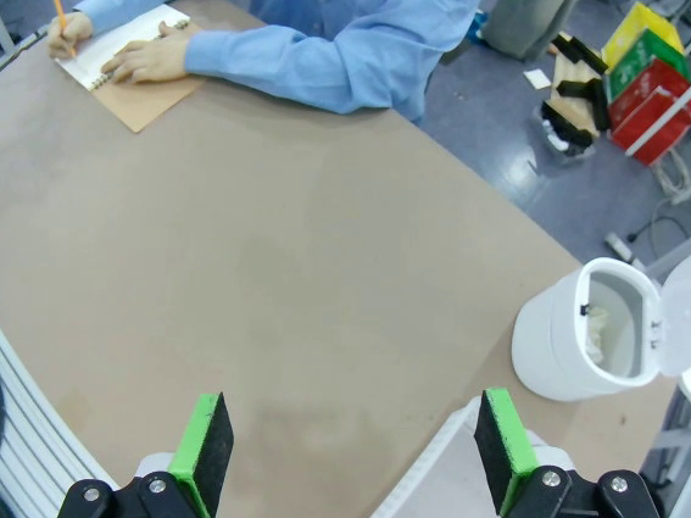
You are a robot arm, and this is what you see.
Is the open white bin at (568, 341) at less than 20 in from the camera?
yes
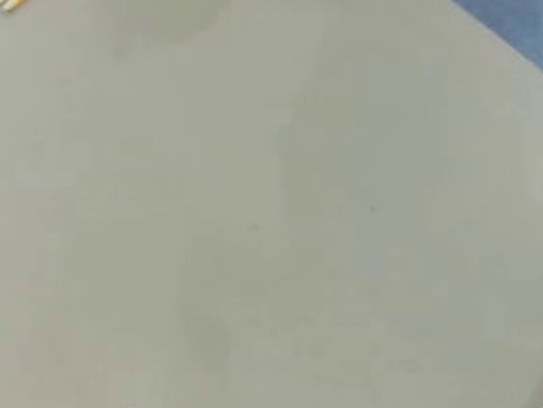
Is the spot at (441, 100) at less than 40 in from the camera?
yes
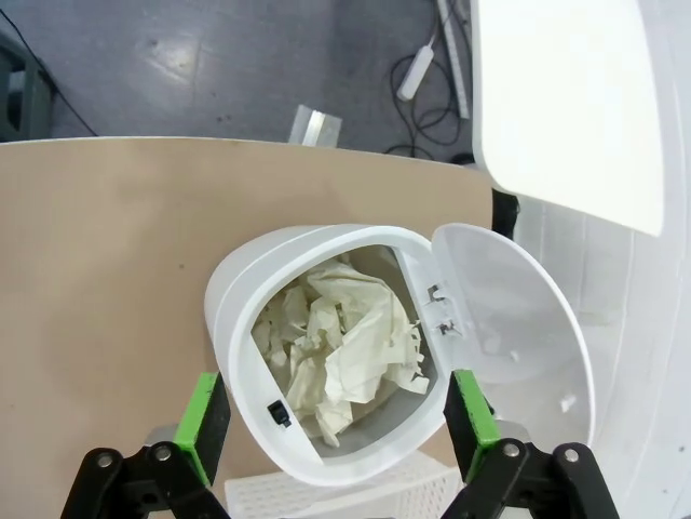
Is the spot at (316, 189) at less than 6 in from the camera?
no
